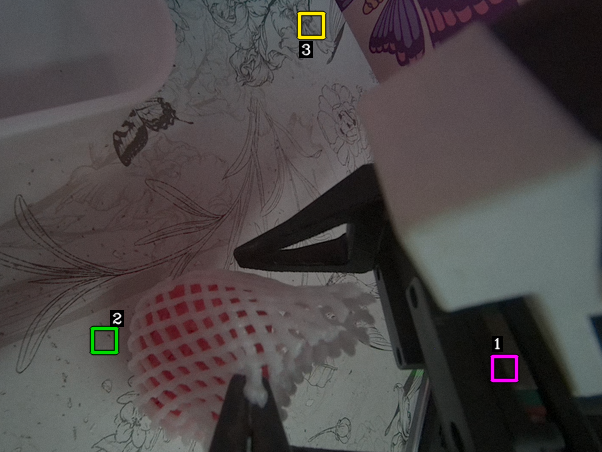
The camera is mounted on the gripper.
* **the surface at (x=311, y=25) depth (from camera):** 37 centimeters.
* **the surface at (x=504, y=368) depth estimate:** 9 centimeters.
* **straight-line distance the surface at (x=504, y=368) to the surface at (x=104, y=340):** 18 centimeters.
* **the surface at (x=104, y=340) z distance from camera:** 15 centimeters.
